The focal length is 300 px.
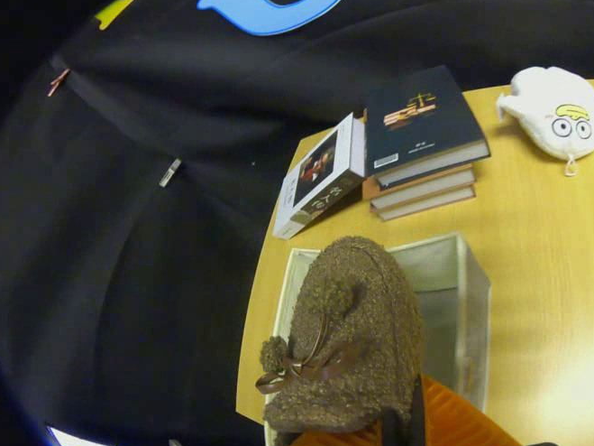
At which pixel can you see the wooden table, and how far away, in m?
[588, 231], 0.242 m

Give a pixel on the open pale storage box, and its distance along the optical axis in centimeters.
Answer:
(469, 285), 19.7 centimeters

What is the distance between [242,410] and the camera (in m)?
0.54

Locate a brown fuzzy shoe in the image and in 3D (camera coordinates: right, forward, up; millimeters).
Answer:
(343, 329), at (19, 124, -55)

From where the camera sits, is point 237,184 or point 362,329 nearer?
point 362,329

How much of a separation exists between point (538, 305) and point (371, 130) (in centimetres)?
39.0

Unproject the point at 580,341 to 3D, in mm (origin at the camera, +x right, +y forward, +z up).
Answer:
(306, 189, -151)

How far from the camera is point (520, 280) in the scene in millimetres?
287

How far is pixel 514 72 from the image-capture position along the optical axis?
490 millimetres

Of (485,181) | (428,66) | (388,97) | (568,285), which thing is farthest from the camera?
(428,66)

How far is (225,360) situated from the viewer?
950 millimetres

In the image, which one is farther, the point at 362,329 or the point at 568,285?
the point at 568,285

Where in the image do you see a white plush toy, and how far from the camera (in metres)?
(561, 115), 0.262 metres

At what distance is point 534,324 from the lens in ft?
0.80

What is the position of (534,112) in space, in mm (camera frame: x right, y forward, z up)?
(313, 297, 204)

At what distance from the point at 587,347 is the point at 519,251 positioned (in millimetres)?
176

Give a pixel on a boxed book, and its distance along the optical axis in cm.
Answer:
(319,177), 53.8 cm

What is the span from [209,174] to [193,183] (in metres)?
0.07

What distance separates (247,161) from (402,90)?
66.5 cm

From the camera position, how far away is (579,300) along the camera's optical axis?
0.21 m

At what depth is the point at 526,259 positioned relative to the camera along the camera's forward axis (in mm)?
293

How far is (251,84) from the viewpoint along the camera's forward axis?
763 millimetres
